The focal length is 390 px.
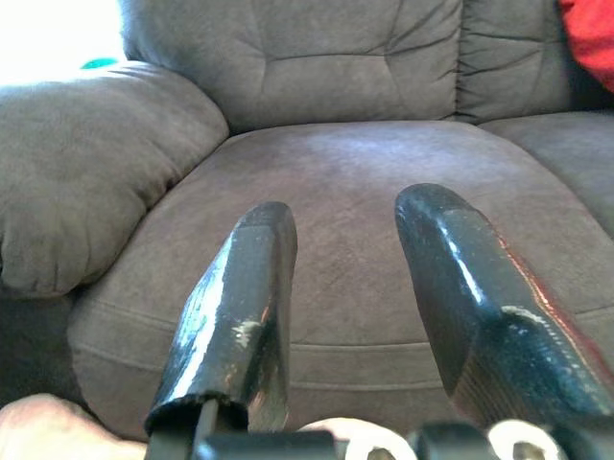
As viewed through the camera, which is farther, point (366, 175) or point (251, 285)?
point (366, 175)

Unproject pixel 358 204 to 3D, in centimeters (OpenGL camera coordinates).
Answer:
(5.2, 1.5, -37.2)

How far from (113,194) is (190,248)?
0.290 feet

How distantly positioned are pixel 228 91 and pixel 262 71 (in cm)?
7.0

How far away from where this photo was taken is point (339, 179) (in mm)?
414

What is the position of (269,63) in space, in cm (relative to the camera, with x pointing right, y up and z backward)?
(-6.4, 28.0, -68.5)

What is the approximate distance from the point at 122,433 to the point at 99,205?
21.5 cm

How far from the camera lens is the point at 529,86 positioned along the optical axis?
26.94 inches

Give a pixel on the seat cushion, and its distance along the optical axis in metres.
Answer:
[354, 183], 0.403 metres

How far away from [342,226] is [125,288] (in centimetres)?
19.8

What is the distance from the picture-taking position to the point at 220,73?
68.3 cm

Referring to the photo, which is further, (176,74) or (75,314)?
(176,74)

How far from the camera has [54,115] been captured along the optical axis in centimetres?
36.9

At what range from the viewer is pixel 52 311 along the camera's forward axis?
0.34 metres

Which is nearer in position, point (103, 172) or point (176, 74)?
point (103, 172)

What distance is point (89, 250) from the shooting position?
12.45 inches

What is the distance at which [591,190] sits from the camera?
410mm

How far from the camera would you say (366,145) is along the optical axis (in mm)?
504
